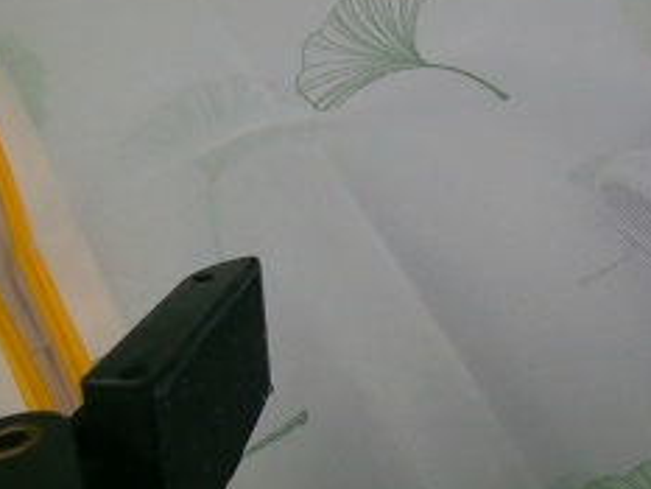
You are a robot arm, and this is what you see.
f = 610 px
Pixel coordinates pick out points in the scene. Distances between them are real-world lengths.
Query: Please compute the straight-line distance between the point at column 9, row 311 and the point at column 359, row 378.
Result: 0.086 metres
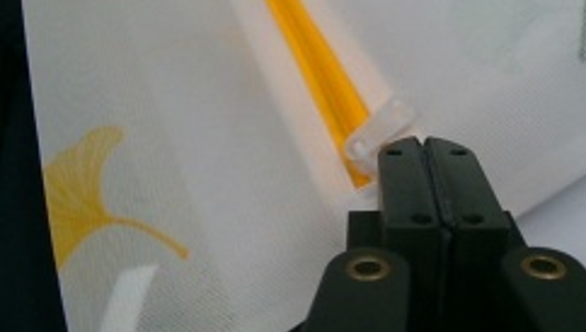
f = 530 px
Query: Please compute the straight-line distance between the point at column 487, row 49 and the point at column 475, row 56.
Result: 0.005 metres
